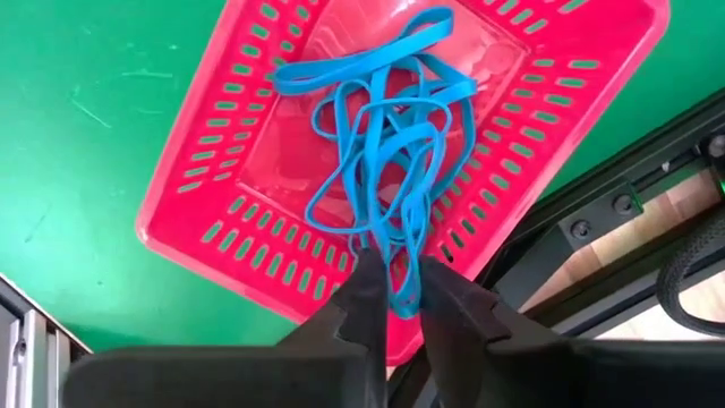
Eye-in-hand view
<question>Do you think the surface at (588,105) or the surface at (228,119) is closer to the camera?</question>
<answer>The surface at (588,105).</answer>
<question>Looking at this photo, what's the depth of the red basket at (215,215)? No need to be exact.</question>
<answer>159 mm.</answer>
<question>Find the real distance, not the image one, between the surface at (588,105) and the red basket at (215,215). No need to be exact.</question>
<answer>148 mm.</answer>
<question>Give me the depth of the surface at (171,181). No need to be exact.</question>
<answer>128 mm.</answer>
<question>Please verify whether the lens is less than 80 mm from the surface at (404,356).</question>
<answer>No.</answer>
<question>The surface at (577,238): more than 400 mm from the lens or not?</question>
<answer>No.</answer>
